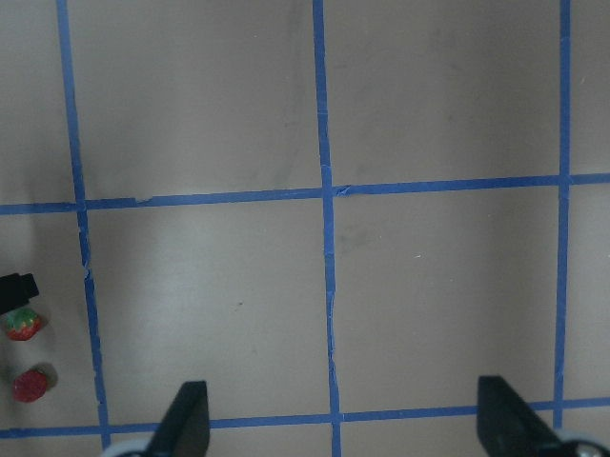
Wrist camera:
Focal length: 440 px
[request] Estimate the distance from the camera to the point at (513, 74). Report lengths in cm.
[reply] About 42.5cm
[request] I'd like to know the distance between the point at (513, 74) and the point at (209, 344). Report lengths in cm.
[reply] About 40.2cm
[request] Please tell me the depth of the point at (161, 27) as seen from the camera. Report lengths in cm.
[reply] About 41.7cm
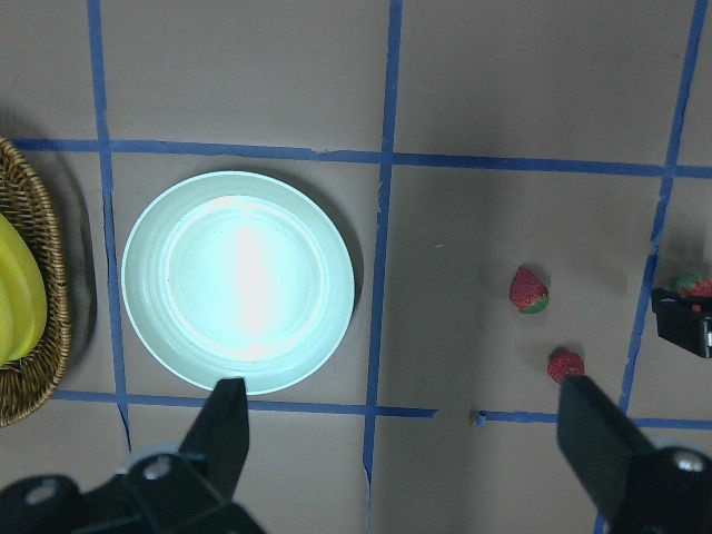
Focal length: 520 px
[request] Estimate the distance from the camera to the point at (535, 347). Report lengths in cm.
[reply] About 47.9cm
[request] I'd like to know the distance between the point at (403, 68) and the point at (535, 347). Report lengths in cm.
[reply] About 27.3cm
[request] Please tell me the depth of the point at (685, 128) as seen from the camera. Report lengths in cm.
[reply] About 42.9cm
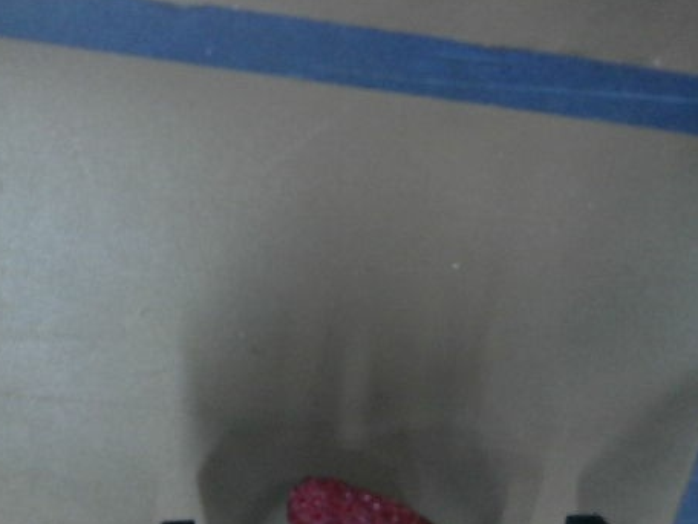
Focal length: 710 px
[request] Estimate the distance from the camera to the point at (680, 51). Report lengths in cm.
[reply] About 12.6cm
[request] I'd like to know the distance between the point at (680, 51) and the point at (351, 520). Report lengths in cm.
[reply] About 10.3cm
[request] Please tell me the depth of the point at (77, 218) as seen from the camera. Report lengths in cm.
[reply] About 13.1cm
